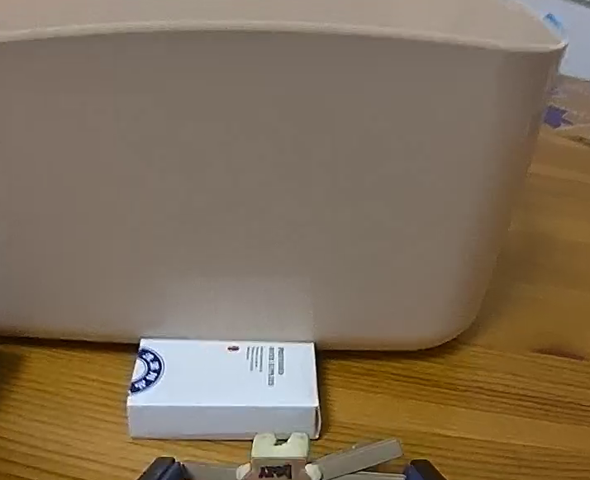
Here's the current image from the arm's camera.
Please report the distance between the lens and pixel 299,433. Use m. 0.167
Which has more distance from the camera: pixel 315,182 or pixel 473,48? pixel 315,182
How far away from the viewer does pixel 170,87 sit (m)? 0.147
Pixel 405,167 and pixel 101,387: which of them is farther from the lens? pixel 101,387
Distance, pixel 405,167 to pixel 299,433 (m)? 0.079
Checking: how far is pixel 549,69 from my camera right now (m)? 0.154
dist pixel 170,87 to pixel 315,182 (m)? 0.046
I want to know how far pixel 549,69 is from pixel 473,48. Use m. 0.027
